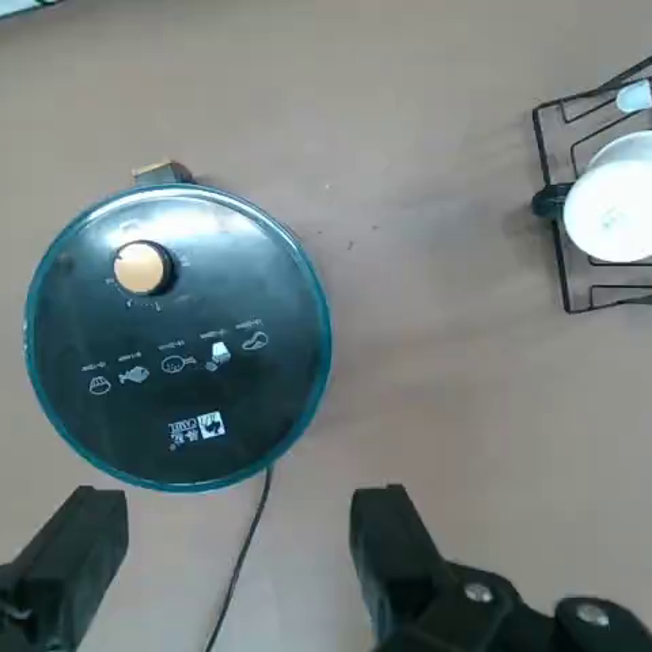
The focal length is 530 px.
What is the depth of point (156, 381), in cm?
35.3
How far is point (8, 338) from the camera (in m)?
0.64
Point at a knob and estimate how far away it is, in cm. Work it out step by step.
Location: (143, 264)
Edge pixels: (114, 267), (171, 267)
Apparent size = 171 − 114 = 57 px
True size ≈ 3.5 cm
Depth = focal length × true size ÷ apparent size = 530 × 3.5 ÷ 57 = 32.5 cm
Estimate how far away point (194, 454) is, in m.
0.36
